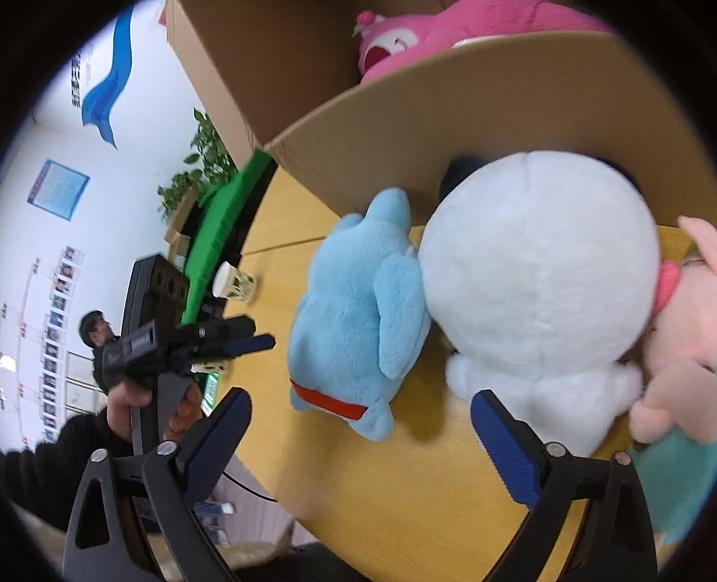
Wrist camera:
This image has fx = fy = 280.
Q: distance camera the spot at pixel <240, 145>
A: roughly 26.7 cm
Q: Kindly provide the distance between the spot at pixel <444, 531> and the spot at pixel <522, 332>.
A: roughly 19.1 cm
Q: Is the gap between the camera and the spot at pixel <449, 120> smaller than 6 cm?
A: no
